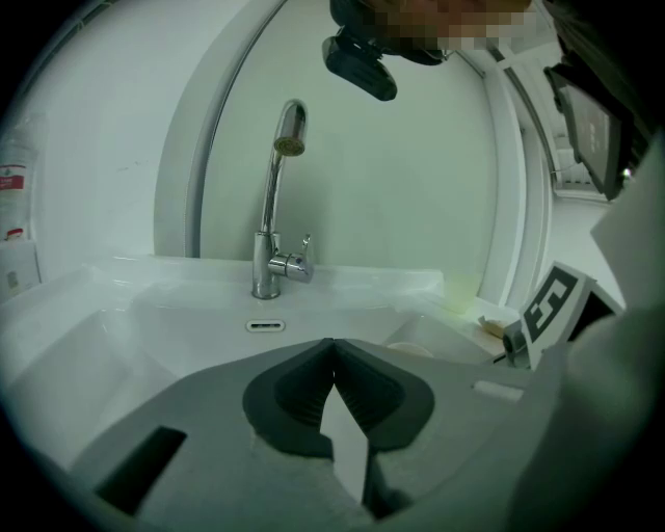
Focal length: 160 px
depth at the spot at pixel (206,207): 0.340 metres
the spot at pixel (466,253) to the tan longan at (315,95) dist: no tan longan in view
